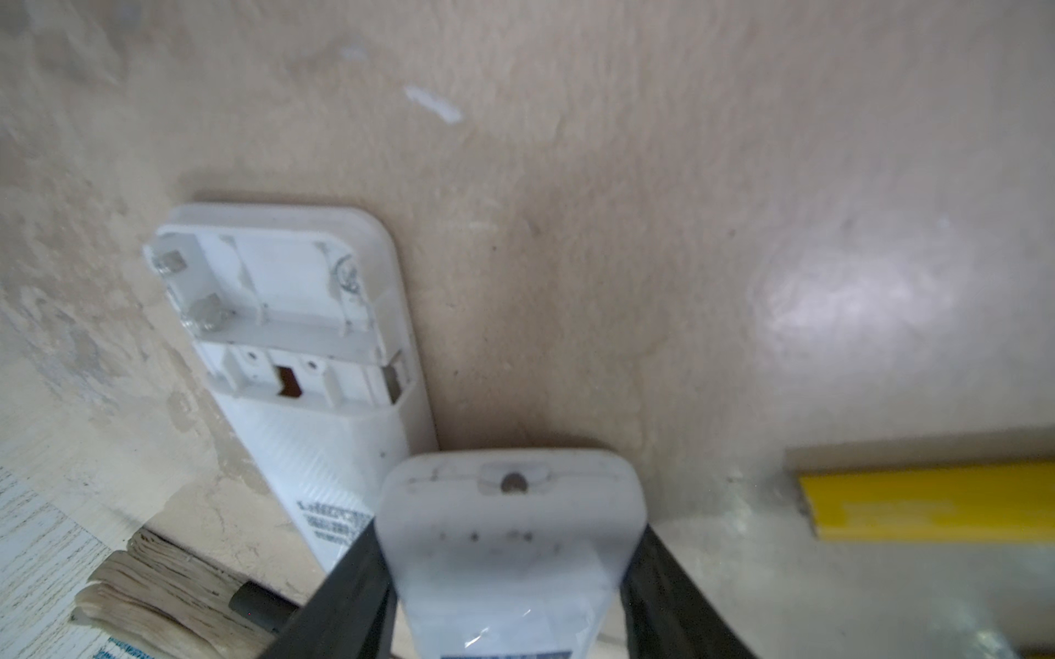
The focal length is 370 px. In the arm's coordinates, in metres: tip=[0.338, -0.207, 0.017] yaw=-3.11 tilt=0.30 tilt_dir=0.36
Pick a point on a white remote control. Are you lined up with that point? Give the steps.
White remote control: pixel (511, 530)
Where the gripper would land: (503, 531)
Offset right in the image ≈ 0.006 m
Offset up in the image ≈ 0.026 m
Image right, in the arm's axes = (cos(yaw), sin(yaw)) = (cos(-3.11), sin(-3.11)) = (-1.000, -0.032)
Image up, in the arm's axes = (-sin(yaw), cos(yaw)) = (0.032, -1.000)
Move = offset right × image right + offset up × image up = 0.006 × (-1.000, -0.032) + 0.026 × (0.032, -1.000) = (-0.005, -0.026) m
Target = tip + move = (0.338, -0.207) + (-0.005, -0.026) = (0.333, -0.233) m
Length of the move = √((-0.005)² + (-0.026)²) = 0.026 m
Lined up (within 0.02 m)? 0.026 ≥ 0.02, so no
